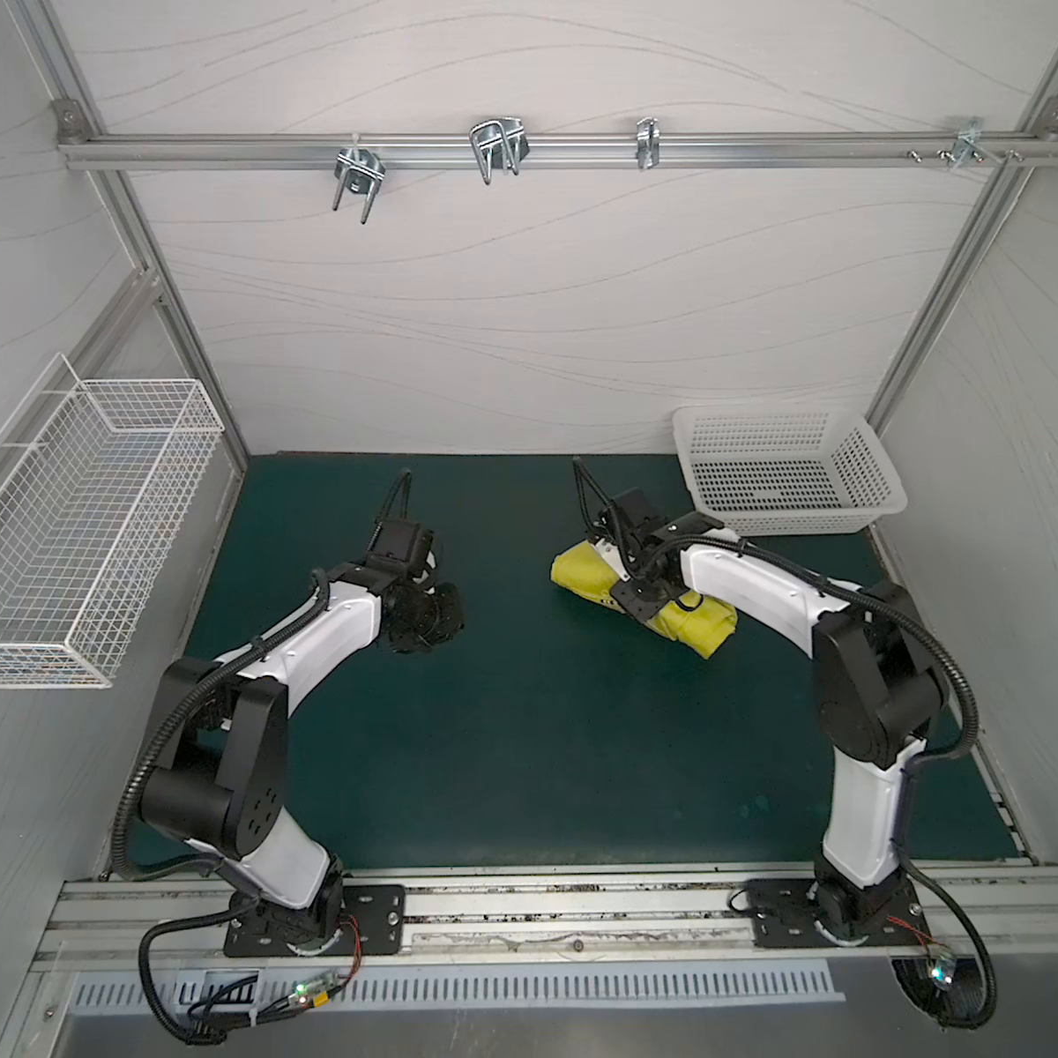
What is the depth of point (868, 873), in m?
0.628
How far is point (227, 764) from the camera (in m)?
0.456
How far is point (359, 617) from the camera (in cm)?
61.6
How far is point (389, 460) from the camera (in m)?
1.274
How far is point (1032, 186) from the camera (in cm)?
84.7
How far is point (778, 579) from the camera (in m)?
0.593
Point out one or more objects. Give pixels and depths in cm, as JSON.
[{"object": "white plastic perforated basket", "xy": [801, 469], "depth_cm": 122.1}, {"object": "aluminium base rail", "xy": [469, 912], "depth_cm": 76.4}, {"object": "horizontal aluminium top rail", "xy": [471, 152], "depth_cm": 68.5}]
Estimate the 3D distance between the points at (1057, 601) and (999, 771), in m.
0.280
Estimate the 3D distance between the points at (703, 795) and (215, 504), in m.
0.960
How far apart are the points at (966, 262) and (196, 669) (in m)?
1.107
